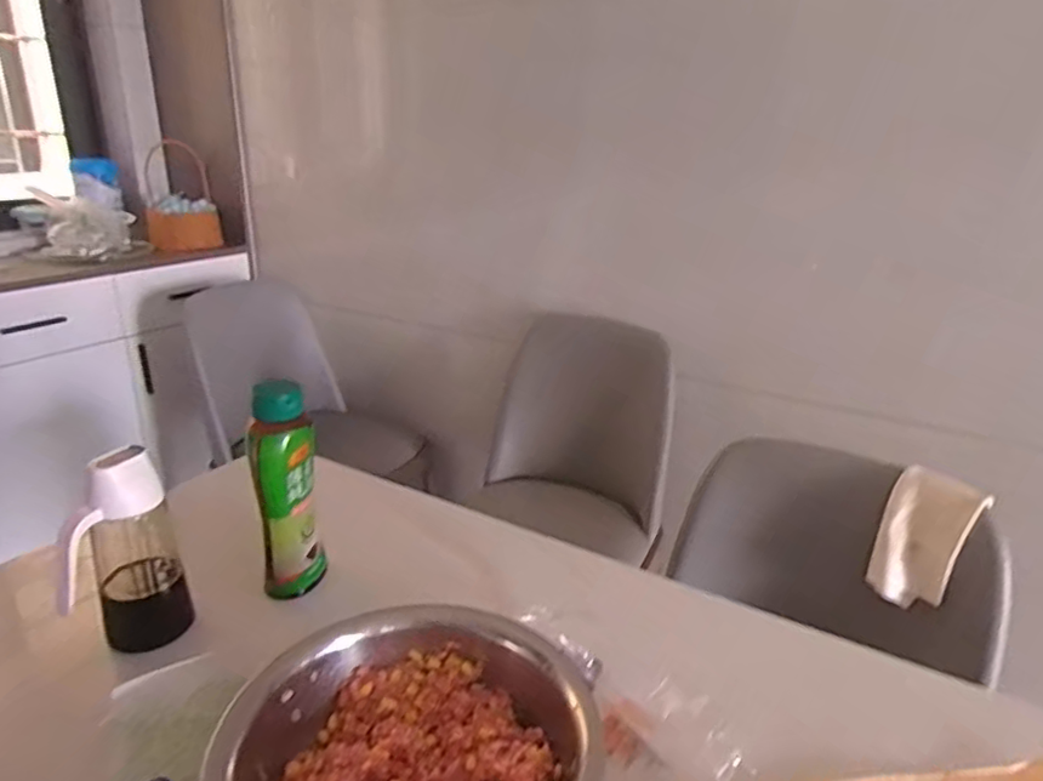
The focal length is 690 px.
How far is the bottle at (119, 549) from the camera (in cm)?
69.9
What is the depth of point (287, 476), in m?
0.754
